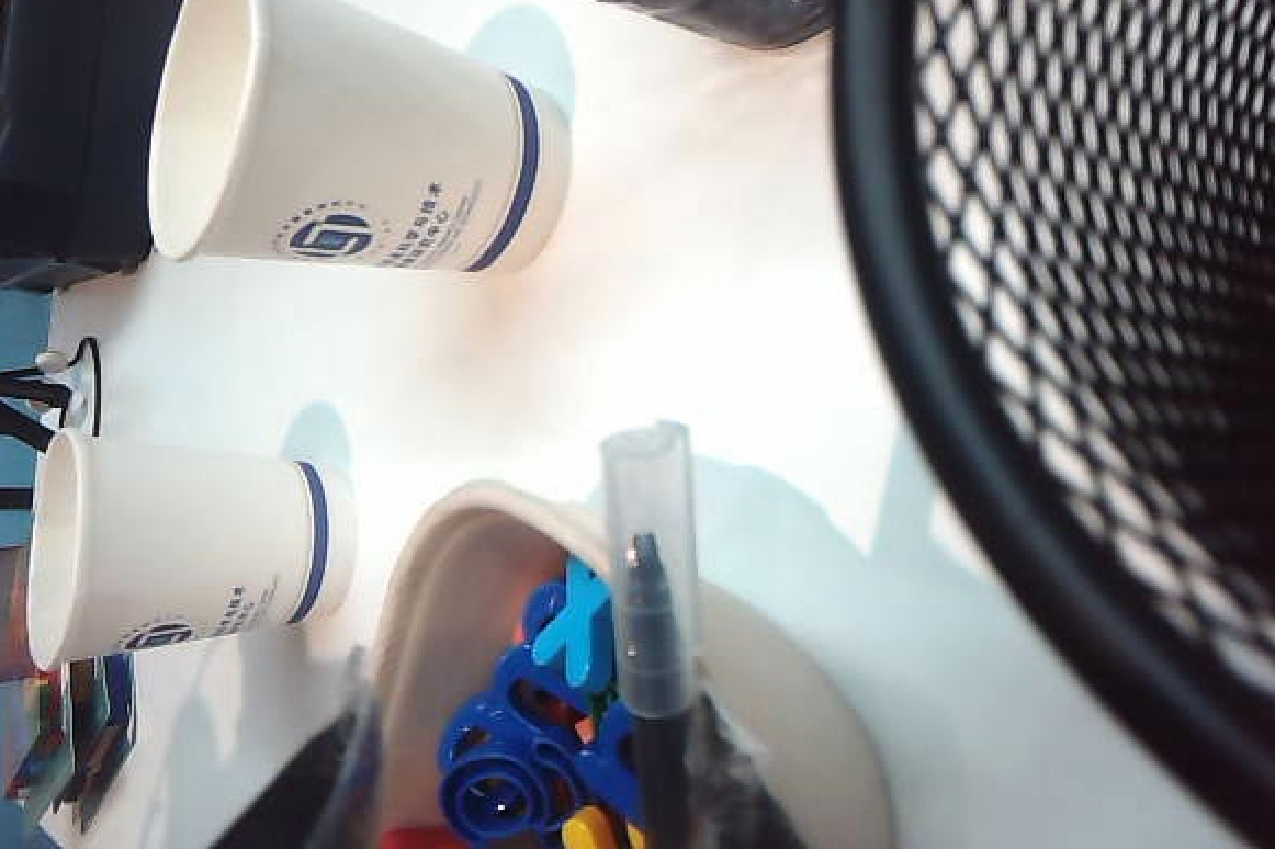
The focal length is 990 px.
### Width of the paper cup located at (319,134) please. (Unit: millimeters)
I'd say 58mm.

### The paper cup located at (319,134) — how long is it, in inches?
Probably 4in.

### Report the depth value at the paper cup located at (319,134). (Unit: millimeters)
I'd say 213mm.

